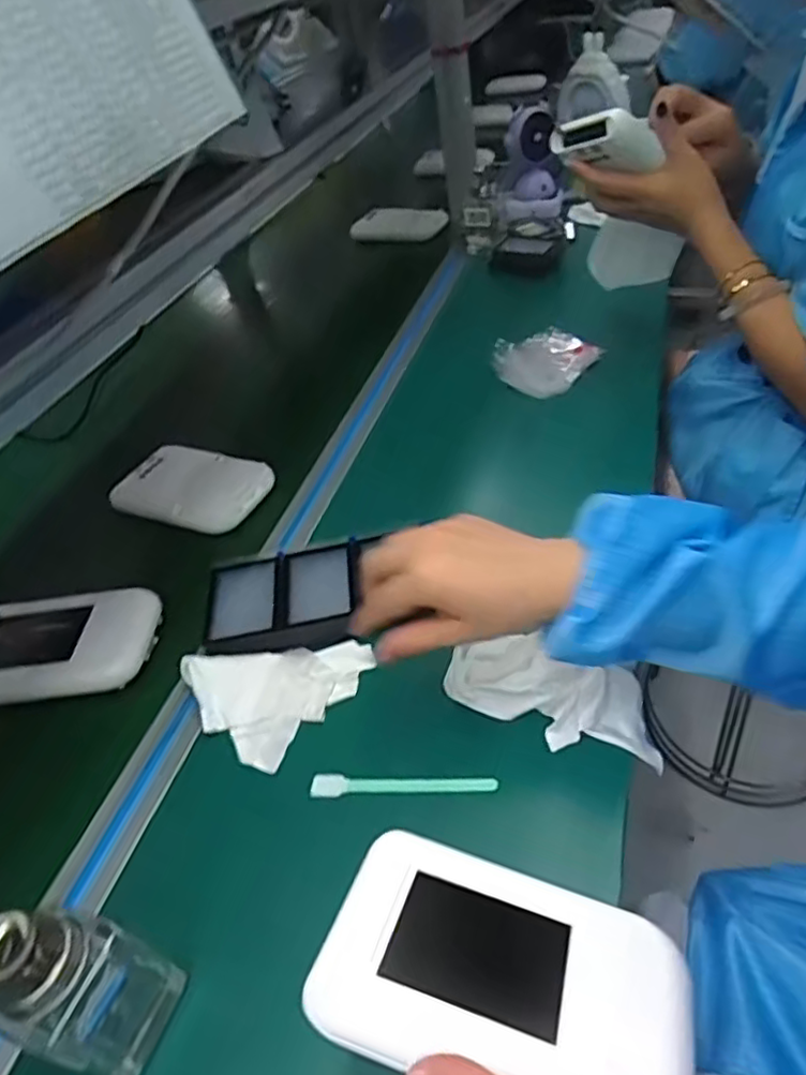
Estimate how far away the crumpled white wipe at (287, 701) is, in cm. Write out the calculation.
Opposite edges: (181, 678), (374, 661)
True span: about 14.5 cm
Apparent span = sqrt((374 - 181)^2 + (678 - 661)^2) = 194 px
Focal length: about 690 px
Depth = focal length * true span / apparent span = 690 * 14.5 / 194 = 51.6 cm
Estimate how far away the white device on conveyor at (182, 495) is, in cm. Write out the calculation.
Opposite edges: (125, 475), (260, 504)
True span: about 13.8 cm
Apparent span = sqrt((260 - 125)^2 + (504 - 475)^2) = 138 px
Depth = focal length * true span / apparent span = 690 * 13.8 / 138 = 69.0 cm
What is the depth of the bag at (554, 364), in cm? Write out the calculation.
Opposite edges: (495, 375), (601, 349)
True span: about 12.4 cm
Apparent span = sqrt((601 - 495)^2 + (375 - 349)^2) = 109 px
Depth = focal length * true span / apparent span = 690 * 12.4 / 109 = 78.5 cm
